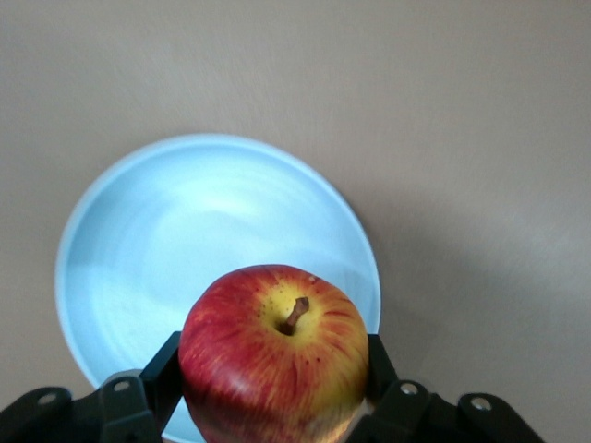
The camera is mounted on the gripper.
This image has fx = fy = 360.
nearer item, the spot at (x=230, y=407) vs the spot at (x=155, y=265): the spot at (x=230, y=407)
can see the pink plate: no
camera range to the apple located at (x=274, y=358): 0.113 m
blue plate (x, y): (x=185, y=239)
